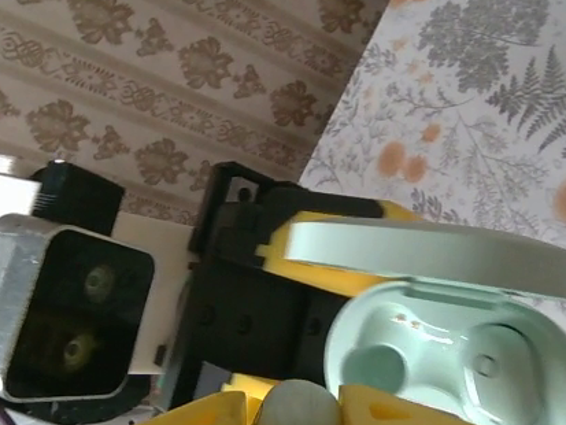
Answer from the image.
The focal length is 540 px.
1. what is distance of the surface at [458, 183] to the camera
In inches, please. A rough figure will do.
The surface at [458, 183] sits about 19 inches away.
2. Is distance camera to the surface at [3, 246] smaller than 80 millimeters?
No.
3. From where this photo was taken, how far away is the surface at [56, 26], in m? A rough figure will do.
Looks like 0.60 meters.
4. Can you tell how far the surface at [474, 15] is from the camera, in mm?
About 527 millimeters.
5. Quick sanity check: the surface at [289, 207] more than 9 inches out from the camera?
No.
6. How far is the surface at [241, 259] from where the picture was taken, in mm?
Maybe 163 millimeters.
